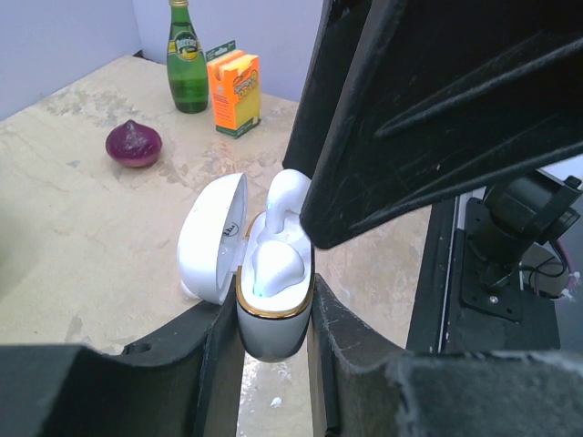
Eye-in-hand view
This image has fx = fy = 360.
**depth from camera for the point at (563,200)
No need to be exact.**
Roughly 35 centimetres.

**Would the point at (138,259) be farther from the viewpoint than the point at (312,18)? (yes/no)**
No.

**Depth reading at the point at (320,350)? No need to be exact.**
Roughly 7 centimetres.

**Where along the depth axis is the point at (282,343), counting from the camera? No need to be exact.**
Roughly 10 centimetres.

**What distance is the point at (87,383) from the camera at? No need to be exact.**
Roughly 3 centimetres.

